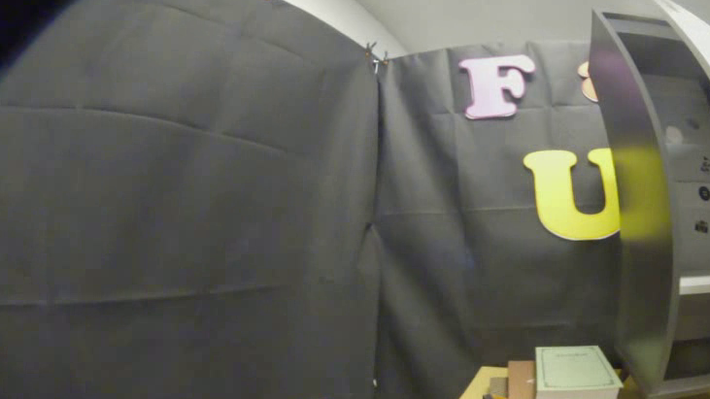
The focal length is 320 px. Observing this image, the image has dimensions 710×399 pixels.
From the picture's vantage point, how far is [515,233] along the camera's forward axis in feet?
2.982

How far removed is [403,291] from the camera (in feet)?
3.524

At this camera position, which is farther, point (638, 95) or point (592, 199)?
point (592, 199)

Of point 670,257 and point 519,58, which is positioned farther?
point 519,58

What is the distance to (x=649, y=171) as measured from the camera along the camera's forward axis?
38.3 cm

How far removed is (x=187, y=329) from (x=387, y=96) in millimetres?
1270

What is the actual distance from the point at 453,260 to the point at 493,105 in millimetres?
704

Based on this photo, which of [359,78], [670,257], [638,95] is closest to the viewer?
[670,257]

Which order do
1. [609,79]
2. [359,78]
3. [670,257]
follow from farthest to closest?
1. [359,78]
2. [609,79]
3. [670,257]

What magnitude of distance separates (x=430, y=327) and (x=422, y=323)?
3.7cm

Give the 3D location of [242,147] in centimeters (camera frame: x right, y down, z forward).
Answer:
(-29.7, -16.3, 77.2)

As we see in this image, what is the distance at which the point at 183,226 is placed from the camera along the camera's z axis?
23.69 inches

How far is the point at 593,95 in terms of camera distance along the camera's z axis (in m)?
0.864

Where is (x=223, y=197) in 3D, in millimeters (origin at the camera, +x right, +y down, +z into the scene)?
(-317, -16, 703)

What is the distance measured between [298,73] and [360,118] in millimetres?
368

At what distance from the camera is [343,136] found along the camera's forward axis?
1.141 meters

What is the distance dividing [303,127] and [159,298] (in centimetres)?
70.0

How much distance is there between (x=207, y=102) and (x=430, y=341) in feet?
3.662

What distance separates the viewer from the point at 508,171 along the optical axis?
980mm

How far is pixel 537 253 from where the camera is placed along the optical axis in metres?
0.848

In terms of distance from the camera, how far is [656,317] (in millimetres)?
311

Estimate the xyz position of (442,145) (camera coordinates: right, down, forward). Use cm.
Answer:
(32.6, -24.5, 114.7)

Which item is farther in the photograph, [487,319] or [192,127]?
[487,319]
